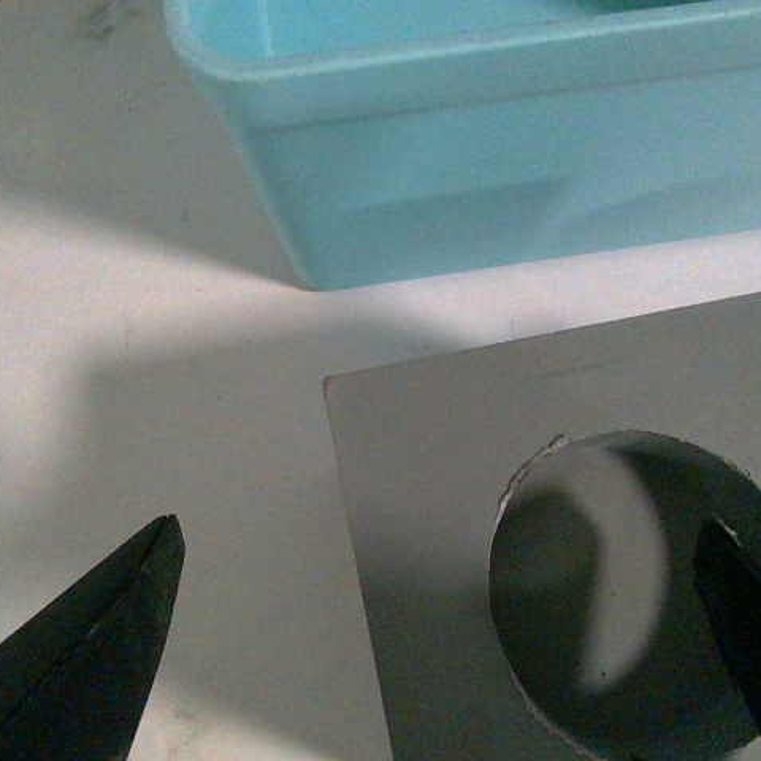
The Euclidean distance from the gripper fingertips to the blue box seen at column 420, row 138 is 0.075 m.
